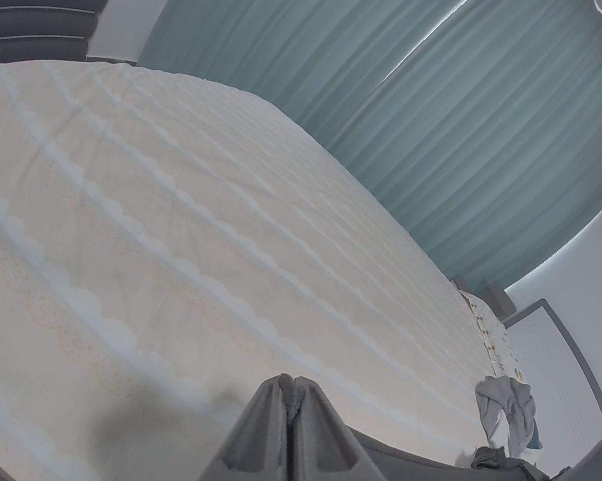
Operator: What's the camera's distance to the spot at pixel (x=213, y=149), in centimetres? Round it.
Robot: 34
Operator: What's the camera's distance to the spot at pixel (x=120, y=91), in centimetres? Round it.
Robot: 28
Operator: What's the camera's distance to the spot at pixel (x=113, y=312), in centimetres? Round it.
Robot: 11
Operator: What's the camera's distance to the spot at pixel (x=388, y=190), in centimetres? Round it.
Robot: 141
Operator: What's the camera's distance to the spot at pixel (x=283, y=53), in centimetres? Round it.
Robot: 122
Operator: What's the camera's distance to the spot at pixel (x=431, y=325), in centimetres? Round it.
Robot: 49
